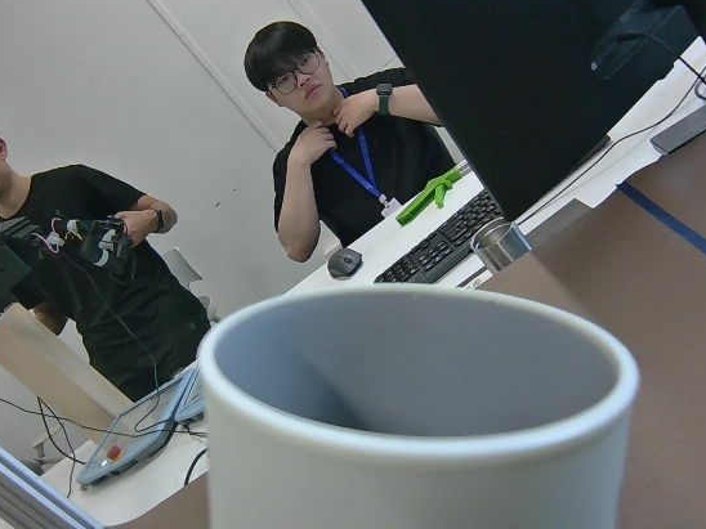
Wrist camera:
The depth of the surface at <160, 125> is 242.0cm.
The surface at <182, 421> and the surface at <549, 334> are 116.1cm apart.
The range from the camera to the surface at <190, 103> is 239.9cm.
